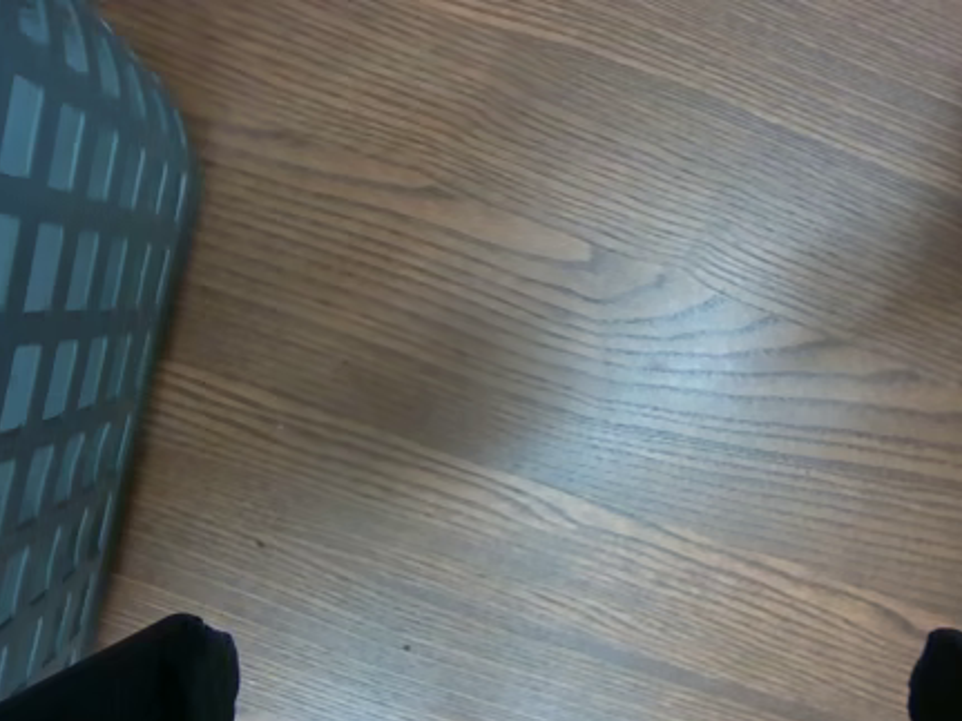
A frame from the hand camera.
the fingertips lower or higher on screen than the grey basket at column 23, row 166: lower
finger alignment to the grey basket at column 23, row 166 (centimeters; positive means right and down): [-14, -5]
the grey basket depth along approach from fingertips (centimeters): 12
